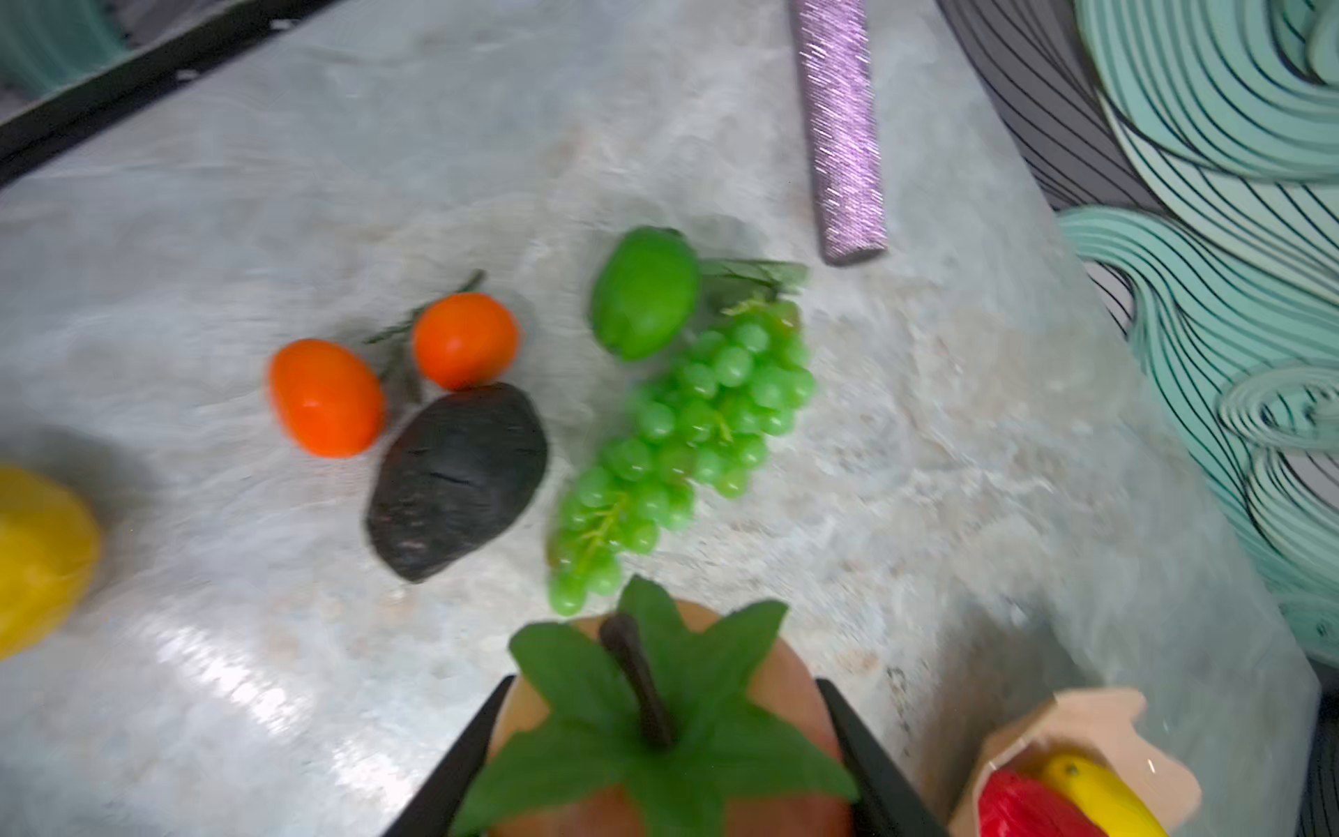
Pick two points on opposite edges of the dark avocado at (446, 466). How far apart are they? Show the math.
Real size ≈ 5.1 cm
Opposite edges: (414, 417), (493, 537)
Size in pixels = √((493 - 414)² + (537 - 417)²) = 144 px
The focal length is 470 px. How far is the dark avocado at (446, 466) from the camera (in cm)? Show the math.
Distance from the camera = focal length · real size / size in pixels = 470 · 5.1 / 144 = 16.6 cm
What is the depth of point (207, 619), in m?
0.179
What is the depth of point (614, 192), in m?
0.261
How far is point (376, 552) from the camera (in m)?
0.170
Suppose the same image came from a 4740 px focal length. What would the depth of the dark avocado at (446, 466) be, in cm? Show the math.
Distance from the camera = focal length · real size / size in pixels = 4740 · 5.1 / 144 = 167.9 cm
